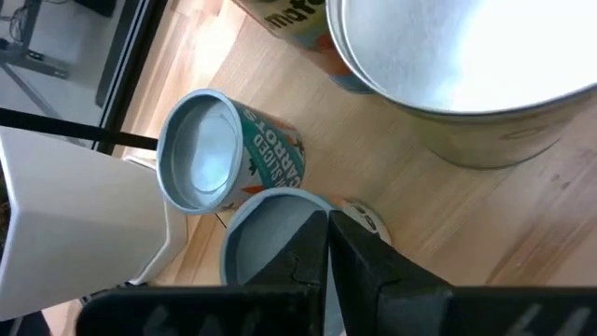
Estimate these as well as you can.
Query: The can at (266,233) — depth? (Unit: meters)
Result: The depth is 0.142 m.
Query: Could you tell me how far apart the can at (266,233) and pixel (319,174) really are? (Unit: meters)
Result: Close to 0.108 m.
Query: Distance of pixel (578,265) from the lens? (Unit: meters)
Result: 0.160 m, roughly.
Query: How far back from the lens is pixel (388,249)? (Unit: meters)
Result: I'd estimate 0.075 m.
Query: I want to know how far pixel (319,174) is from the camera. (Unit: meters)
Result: Maybe 0.242 m.
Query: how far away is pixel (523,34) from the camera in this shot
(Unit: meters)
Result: 0.067 m from the camera.
